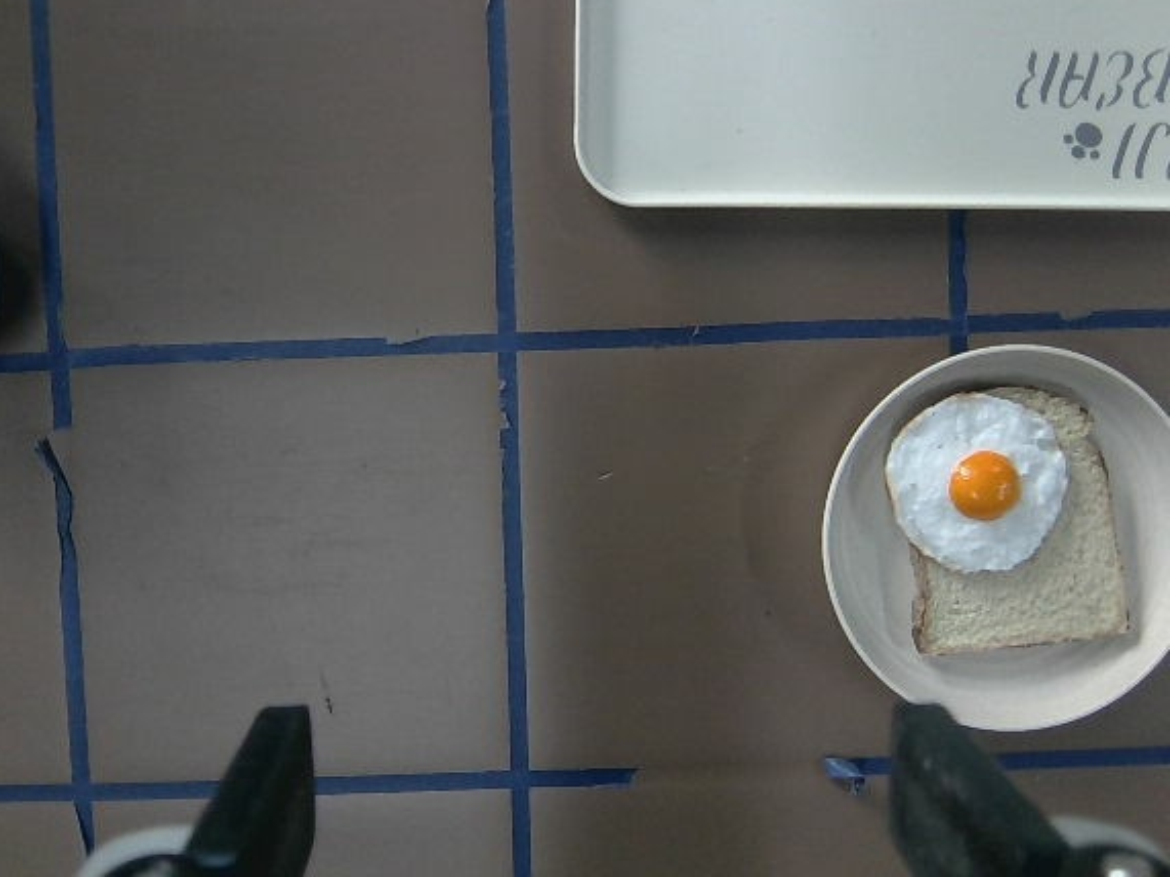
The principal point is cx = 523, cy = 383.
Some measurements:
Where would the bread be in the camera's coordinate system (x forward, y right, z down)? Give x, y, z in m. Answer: 0.494, 0.281, 0.111
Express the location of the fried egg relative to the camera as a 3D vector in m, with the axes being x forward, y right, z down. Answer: 0.476, 0.227, 0.045
